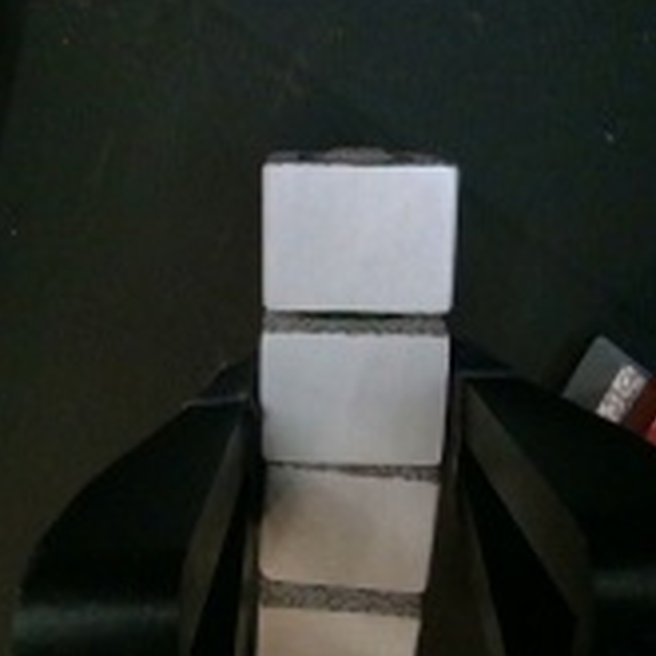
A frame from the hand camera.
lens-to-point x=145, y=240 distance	201 mm
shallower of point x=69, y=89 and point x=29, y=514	point x=69, y=89
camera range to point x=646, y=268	195 mm
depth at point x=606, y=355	194 mm
